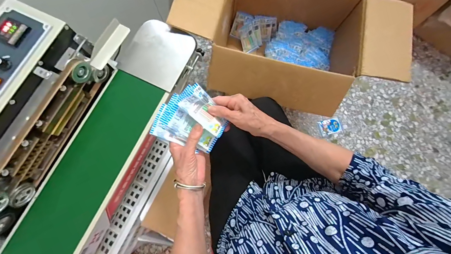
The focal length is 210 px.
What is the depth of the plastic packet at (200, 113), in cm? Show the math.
Opposite edges: (185, 88), (226, 129)
Actual size ≈ 10.9 cm
Size in pixels = √((226 - 185)² + (129 - 88)²) = 58 px
Distance from the camera = focal length · actual size / size in pixels = 210 · 10.9 / 58 = 39.5 cm
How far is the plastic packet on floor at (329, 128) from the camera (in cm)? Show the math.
Opposite edges: (319, 130), (341, 123)
Actual size ≈ 10.1 cm
Size in pixels = √((341 - 319)² + (130 - 123)²) = 23 px
Distance from the camera = focal length · actual size / size in pixels = 210 · 10.1 / 23 = 92.2 cm
